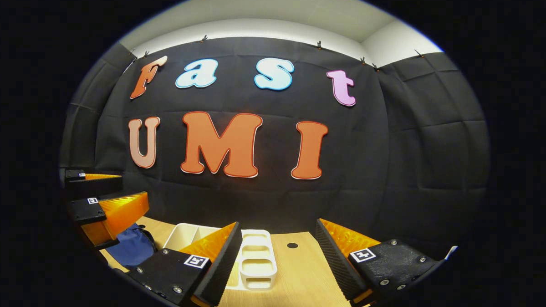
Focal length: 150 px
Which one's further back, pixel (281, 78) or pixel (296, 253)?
pixel (281, 78)
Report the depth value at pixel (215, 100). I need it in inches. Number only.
24.3
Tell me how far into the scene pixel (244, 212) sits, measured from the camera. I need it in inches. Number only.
26.0
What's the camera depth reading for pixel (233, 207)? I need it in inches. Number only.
25.6
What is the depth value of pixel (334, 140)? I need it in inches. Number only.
27.4
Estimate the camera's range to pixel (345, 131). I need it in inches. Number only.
27.7
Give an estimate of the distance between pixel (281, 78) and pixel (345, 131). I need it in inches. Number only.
17.7
